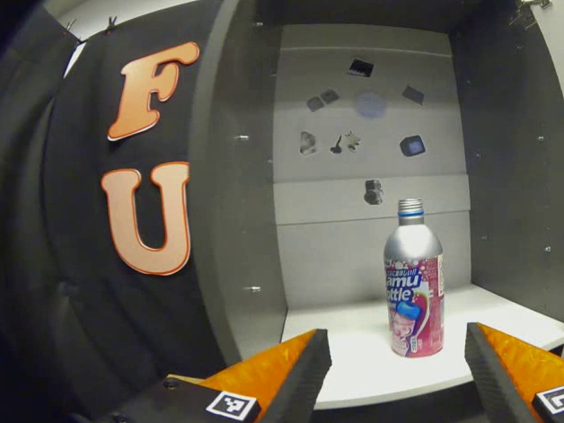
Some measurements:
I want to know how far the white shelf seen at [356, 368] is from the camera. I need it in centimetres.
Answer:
26.9 cm.
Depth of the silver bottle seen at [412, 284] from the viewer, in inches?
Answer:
9.9 in.
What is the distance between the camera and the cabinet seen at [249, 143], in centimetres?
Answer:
32.8 cm.
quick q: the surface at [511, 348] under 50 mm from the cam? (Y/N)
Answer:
N.
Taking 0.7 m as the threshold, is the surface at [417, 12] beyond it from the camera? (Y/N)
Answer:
N.
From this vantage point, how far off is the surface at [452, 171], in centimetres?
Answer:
46.6 cm.
